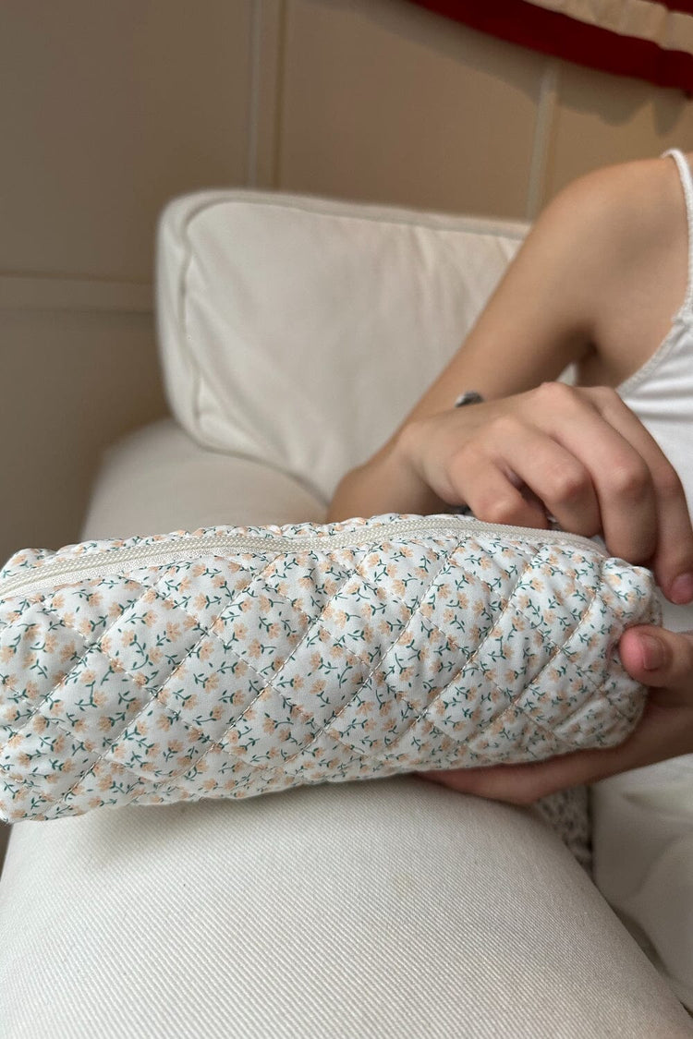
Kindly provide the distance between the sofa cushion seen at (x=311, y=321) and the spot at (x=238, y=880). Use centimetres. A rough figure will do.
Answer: 74 cm or so.
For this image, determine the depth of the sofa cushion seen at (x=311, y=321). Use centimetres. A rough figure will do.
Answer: The depth is 129 cm.
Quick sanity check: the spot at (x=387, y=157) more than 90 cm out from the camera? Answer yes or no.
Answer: Yes.
